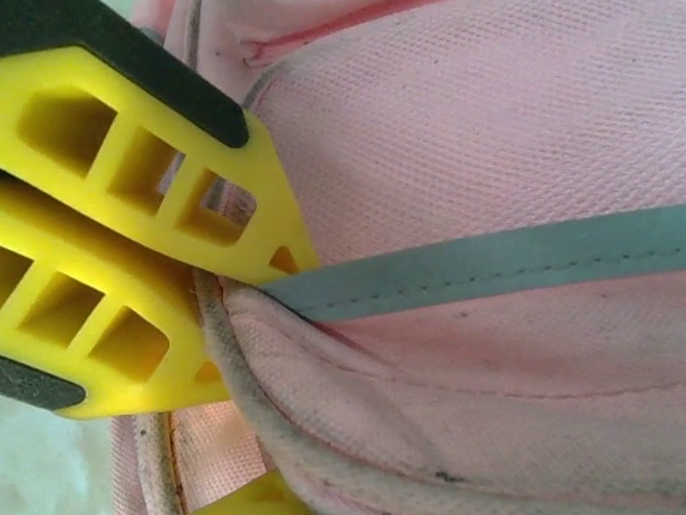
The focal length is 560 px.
Between pixel (561, 263) and pixel (57, 460), the one closer to the camera is pixel (561, 263).
Between pixel (551, 325) and pixel (415, 195), the one closer to the camera is pixel (551, 325).
Between pixel (609, 416) and pixel (594, 14), the one closer to the camera is pixel (609, 416).
